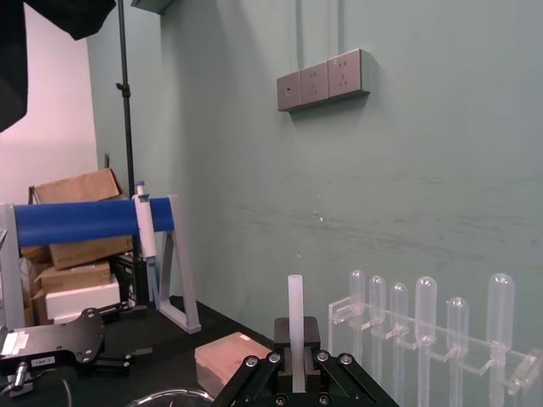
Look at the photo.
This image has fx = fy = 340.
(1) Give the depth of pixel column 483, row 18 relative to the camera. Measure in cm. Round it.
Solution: Approximately 55 cm.
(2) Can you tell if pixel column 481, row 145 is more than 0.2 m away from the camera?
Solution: Yes.
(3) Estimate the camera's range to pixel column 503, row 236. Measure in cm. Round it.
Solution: Approximately 56 cm.
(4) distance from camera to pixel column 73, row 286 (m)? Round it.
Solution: Approximately 1.58 m.
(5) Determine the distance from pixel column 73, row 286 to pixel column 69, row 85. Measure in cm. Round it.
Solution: Approximately 145 cm.
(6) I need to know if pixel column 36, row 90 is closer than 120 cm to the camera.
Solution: No.
